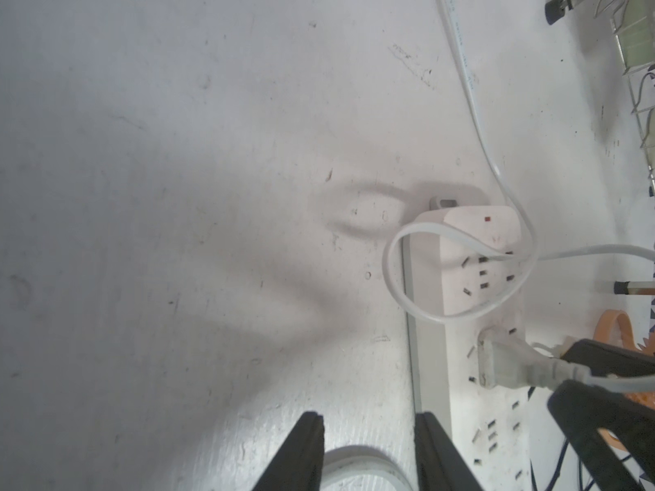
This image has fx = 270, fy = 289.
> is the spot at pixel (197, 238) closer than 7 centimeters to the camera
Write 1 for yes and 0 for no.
0
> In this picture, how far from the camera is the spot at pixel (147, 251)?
9.8 centimeters
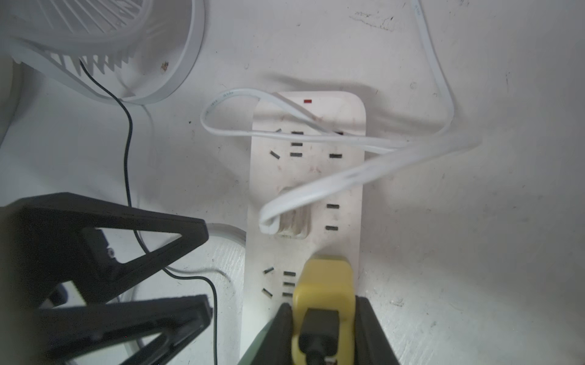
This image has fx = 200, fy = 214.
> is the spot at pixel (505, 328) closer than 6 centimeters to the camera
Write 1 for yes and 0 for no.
0
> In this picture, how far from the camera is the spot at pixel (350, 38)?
15.9 centimeters
